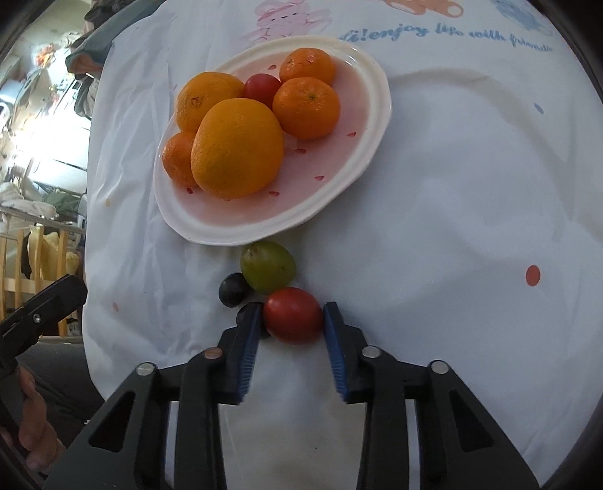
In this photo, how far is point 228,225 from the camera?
0.459 feet

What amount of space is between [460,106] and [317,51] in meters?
0.106

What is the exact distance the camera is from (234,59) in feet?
0.555

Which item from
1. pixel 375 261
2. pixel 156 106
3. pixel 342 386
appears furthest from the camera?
pixel 156 106

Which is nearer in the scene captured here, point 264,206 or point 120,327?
point 264,206

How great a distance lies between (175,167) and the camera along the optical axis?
0.495ft

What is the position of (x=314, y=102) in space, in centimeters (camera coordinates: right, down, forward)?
(1.3, -8.6, 11.5)

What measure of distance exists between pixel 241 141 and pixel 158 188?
4.08 inches

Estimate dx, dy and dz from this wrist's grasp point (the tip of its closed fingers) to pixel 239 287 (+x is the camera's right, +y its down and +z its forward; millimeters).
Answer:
(-32, -15, 5)

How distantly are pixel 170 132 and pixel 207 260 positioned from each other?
13.6 cm

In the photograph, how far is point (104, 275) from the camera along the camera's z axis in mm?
196

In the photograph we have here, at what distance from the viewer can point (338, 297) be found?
0.120 m

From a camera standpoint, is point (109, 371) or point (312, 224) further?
point (109, 371)

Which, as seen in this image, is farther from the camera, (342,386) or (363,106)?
(363,106)

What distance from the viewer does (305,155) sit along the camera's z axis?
145 millimetres

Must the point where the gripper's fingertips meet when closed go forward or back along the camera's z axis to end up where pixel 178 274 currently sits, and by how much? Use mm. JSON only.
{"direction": "forward", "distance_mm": 38}

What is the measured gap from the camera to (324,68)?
0.411ft

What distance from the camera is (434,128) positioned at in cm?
10.6

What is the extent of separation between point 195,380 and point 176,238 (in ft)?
0.444

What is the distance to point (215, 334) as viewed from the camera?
14.8cm

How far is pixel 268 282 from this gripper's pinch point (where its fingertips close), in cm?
2.5

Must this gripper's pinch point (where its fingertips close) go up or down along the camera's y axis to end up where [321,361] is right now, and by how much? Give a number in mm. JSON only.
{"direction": "down", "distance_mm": 24}

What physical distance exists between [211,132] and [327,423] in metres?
0.174

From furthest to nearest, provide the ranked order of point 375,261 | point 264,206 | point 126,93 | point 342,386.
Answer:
point 126,93 > point 264,206 > point 375,261 > point 342,386

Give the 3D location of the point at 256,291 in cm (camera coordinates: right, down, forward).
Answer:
(-2.1, 2.4, 13.3)

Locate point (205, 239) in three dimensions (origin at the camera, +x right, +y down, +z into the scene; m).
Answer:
(-0.052, -0.007, 0.133)

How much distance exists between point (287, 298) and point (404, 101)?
0.143 m
